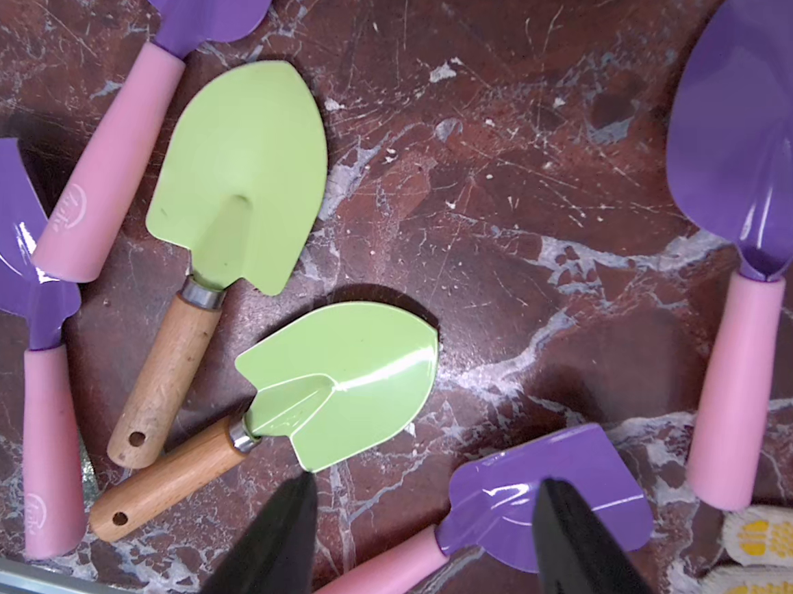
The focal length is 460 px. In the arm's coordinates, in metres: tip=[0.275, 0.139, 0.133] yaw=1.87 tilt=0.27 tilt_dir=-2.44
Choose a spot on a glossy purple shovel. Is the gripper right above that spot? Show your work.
Glossy purple shovel: at (773, 141)
Spot straight below the gripper: (456, 287)
Gap right in the image: about 0.118 m
Gap up in the image: about 0.065 m
Image right, in the arm's axes = (cos(yaw), sin(yaw)) = (cos(1.87), sin(1.87)) = (-0.295, 0.956)
Image up, in the arm's axes = (-sin(yaw), cos(yaw)) = (-0.956, -0.295)
Move = gap right * image right + gap up * image up = 0.118 * (-0.295, 0.956) + 0.065 * (-0.956, -0.295) = (-0.097, 0.094) m
Target = tip + move = (0.275, 0.139) + (-0.097, 0.094) = (0.178, 0.233) m
Length of the move = sqrt((-0.097)^2 + 0.094^2) = 0.135 m
Lined up (within 0.02 m)? 0.135 >= 0.02, so no
